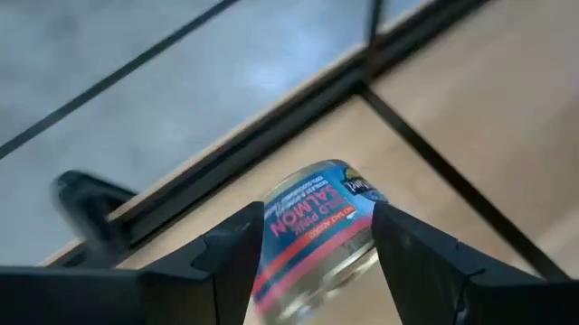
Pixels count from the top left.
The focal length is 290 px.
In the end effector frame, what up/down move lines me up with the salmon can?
down by 0.6 cm
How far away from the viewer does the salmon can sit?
10.4 cm
